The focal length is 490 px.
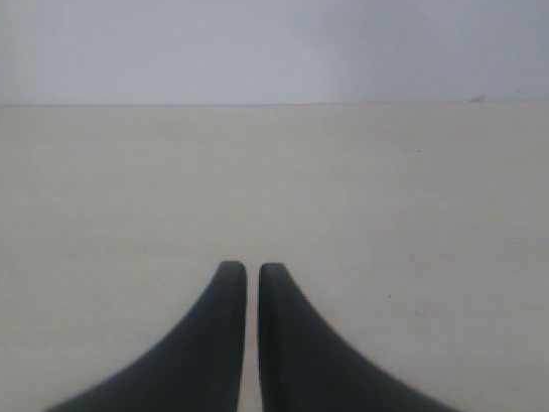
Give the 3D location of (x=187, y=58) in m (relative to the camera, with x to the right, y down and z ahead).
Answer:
(-0.106, -0.179, 0.595)

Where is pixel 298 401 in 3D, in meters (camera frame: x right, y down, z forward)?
(0.003, 0.024, 0.062)

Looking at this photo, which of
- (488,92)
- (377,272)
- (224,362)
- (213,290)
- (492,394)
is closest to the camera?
(224,362)

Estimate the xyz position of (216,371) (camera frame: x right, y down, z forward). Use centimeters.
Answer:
(-0.8, 2.3, 7.0)

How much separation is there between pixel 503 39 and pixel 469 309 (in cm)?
41.8

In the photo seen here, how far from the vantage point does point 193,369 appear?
0.230 ft

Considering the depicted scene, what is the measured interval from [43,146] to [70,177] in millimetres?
80

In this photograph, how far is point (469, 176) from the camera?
0.532 metres

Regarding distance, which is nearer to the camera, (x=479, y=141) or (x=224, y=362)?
(x=224, y=362)

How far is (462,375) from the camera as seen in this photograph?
1.077 feet

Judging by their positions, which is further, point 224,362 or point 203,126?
point 203,126

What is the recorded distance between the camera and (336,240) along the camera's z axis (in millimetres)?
434

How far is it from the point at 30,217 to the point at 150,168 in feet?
0.415

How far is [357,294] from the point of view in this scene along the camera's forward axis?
1.254ft

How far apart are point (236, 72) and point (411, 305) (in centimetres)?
37.0

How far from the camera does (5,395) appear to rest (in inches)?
11.84

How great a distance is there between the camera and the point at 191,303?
36.6 centimetres

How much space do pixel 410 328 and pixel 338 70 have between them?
0.377 metres

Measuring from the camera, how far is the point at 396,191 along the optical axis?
50.3cm

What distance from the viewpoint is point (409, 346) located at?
0.345 m

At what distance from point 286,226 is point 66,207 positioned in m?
0.205

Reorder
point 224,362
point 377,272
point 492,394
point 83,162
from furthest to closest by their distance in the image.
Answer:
point 83,162 → point 377,272 → point 492,394 → point 224,362

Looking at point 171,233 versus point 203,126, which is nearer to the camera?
point 171,233
